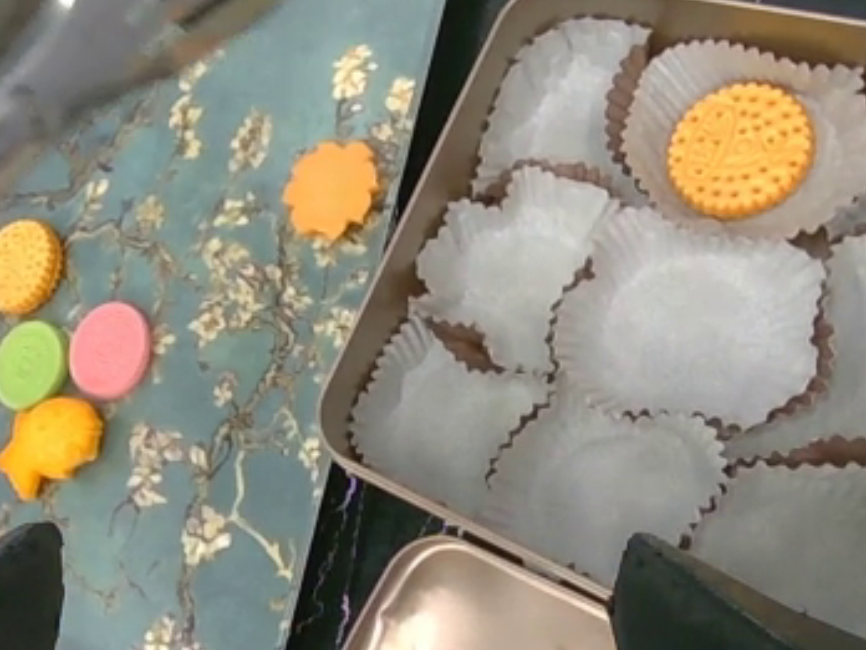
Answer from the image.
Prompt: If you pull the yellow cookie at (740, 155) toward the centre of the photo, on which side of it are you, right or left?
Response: left

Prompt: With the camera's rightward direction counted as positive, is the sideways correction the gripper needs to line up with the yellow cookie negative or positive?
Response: positive

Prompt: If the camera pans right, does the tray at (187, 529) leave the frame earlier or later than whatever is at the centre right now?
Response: earlier

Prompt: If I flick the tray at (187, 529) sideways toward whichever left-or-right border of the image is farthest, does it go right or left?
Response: right

